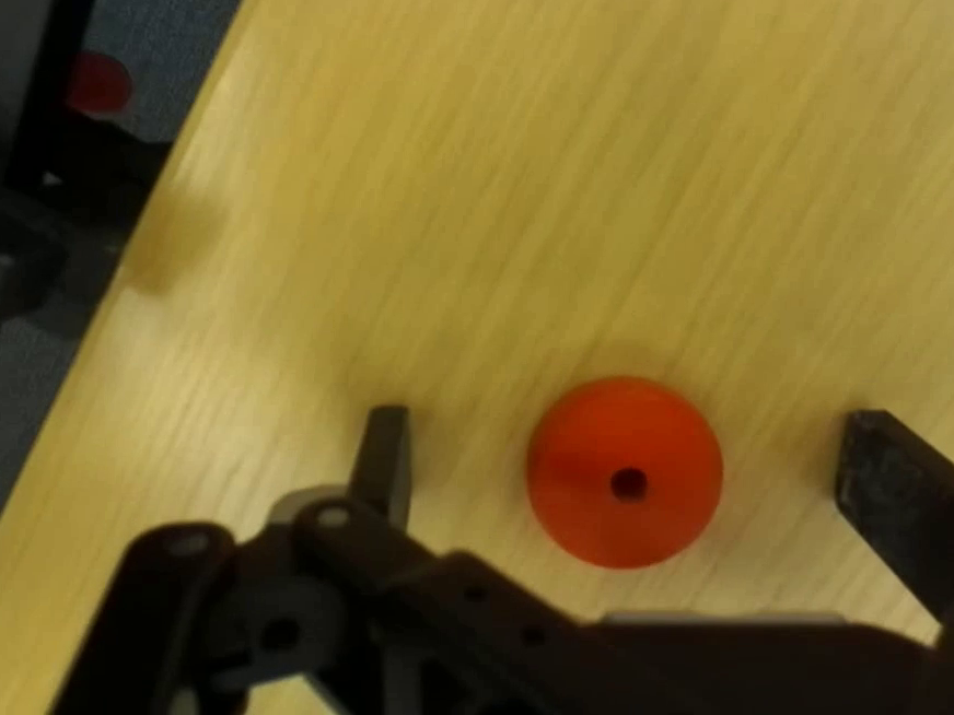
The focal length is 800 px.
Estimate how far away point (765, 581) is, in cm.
16.6
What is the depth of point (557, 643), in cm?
8.3
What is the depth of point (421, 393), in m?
0.16
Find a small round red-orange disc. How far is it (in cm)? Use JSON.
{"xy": [623, 448], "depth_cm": 14.9}
